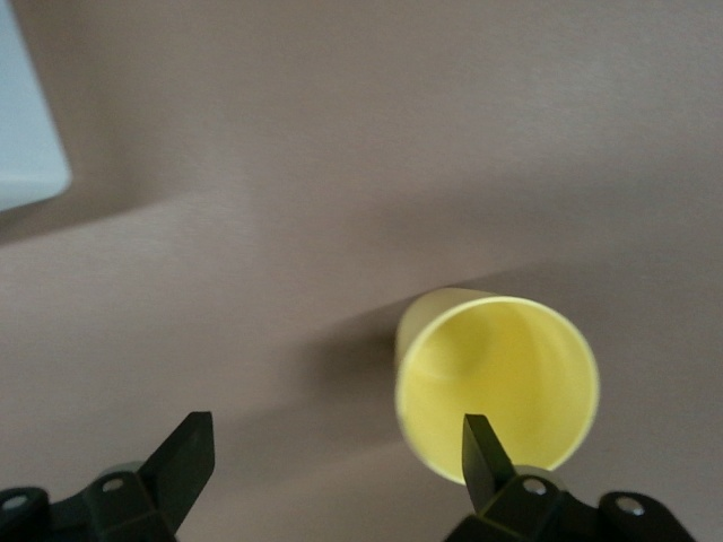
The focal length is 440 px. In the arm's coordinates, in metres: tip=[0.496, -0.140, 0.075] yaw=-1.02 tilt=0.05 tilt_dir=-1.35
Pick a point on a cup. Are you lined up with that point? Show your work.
Cup: at (503, 358)
Going straight down, the gripper lands at: (340, 372)
Gap right in the image ≈ 0.084 m
Gap up in the image ≈ 0.012 m
Image right, in the arm's axes = (cos(yaw), sin(yaw)) = (cos(-1.02), sin(-1.02)) = (0.523, -0.852)
Image up, in the arm's axes = (-sin(yaw), cos(yaw)) = (0.852, 0.523)
Move = gap right · image right + gap up · image up = 0.084 · (0.523, -0.852) + 0.012 · (0.852, 0.523) = (0.054, -0.065) m
Target = tip + move = (0.496, -0.140) + (0.054, -0.065) = (0.550, -0.205) m
Distance to move = √(0.054² + (-0.065)²) = 0.085 m
Lined up (within 0.02 m)? 0.085 ≥ 0.02, so no
